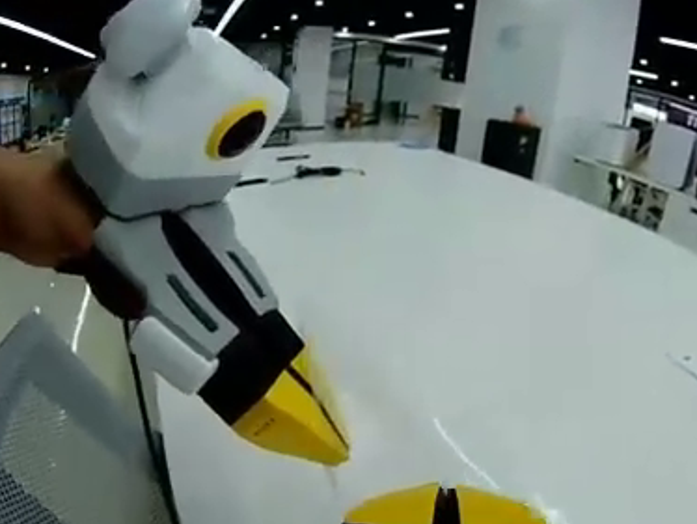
Report the depth difference of the table seen at (593, 303) with respect to the bag seen at (476, 454).
a. 227 millimetres b. 104 millimetres c. 492 millimetres
a. 227 millimetres
Report the depth difference of the surface at (328, 232) with respect to the surface at (278, 487).
a. 145 millimetres b. 482 millimetres c. 216 millimetres d. 323 millimetres
b. 482 millimetres
Report the depth difference of the surface at (565, 34) with respect to the surface at (146, 99).
a. 848 millimetres b. 1800 millimetres c. 400 millimetres
b. 1800 millimetres
Report the depth difference of the surface at (634, 312) with respect to the surface at (330, 454).
a. 166 millimetres b. 713 millimetres c. 80 millimetres d. 344 millimetres
d. 344 millimetres
What's the camera's distance to the surface at (194, 193)?
a. 329 millimetres b. 699 millimetres c. 155 millimetres
c. 155 millimetres
distance from the bag seen at (476, 454) to the surface at (328, 232)?
a. 1601 millimetres b. 529 millimetres c. 920 millimetres d. 304 millimetres
b. 529 millimetres
